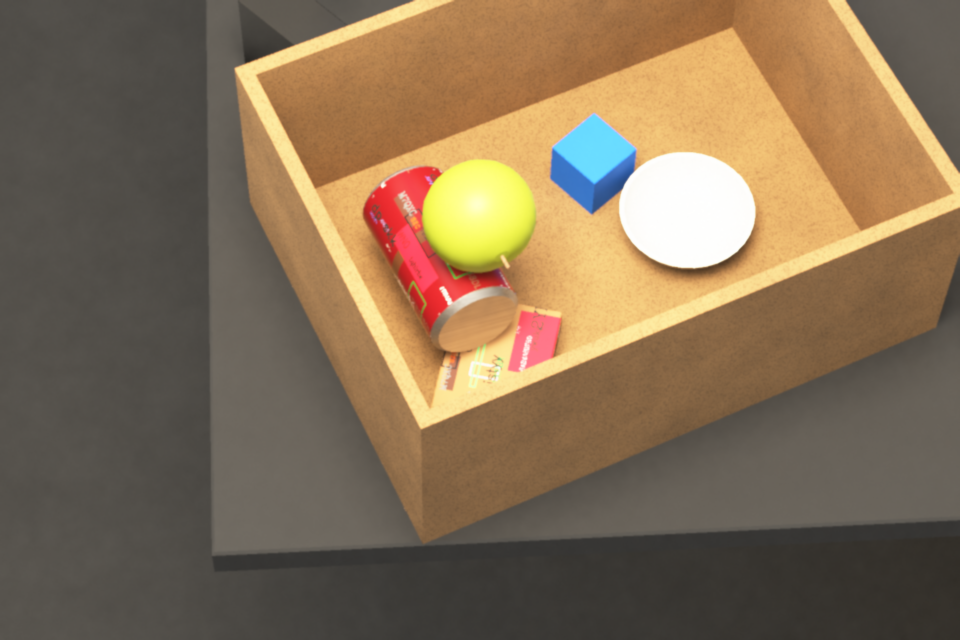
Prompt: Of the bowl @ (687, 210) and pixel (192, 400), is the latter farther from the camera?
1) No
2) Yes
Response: 2)

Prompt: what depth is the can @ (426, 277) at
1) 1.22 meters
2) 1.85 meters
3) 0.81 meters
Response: 2)

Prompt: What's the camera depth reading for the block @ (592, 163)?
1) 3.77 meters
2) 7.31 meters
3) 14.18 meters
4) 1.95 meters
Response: 4)

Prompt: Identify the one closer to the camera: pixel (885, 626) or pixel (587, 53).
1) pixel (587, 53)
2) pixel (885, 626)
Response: 1)

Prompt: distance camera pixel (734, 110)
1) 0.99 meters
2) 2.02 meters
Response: 2)

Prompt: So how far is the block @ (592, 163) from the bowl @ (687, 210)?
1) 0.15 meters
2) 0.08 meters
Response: 2)

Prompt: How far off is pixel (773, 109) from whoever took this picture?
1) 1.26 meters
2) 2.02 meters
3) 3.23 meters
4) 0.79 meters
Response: 2)

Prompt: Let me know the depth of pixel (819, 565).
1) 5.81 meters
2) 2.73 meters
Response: 2)

